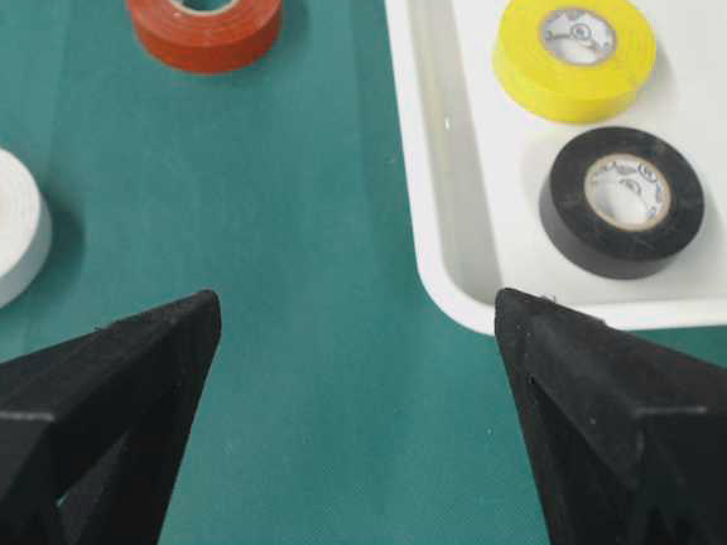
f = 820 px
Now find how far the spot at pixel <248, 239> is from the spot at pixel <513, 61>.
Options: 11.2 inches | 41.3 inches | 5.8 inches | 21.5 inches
5.8 inches
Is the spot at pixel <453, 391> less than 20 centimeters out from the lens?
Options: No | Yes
No
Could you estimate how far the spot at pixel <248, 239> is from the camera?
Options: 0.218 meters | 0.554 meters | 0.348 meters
0.348 meters
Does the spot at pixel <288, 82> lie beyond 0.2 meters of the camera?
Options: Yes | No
Yes
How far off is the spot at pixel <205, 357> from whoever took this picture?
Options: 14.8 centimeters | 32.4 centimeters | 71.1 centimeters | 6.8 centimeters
14.8 centimeters
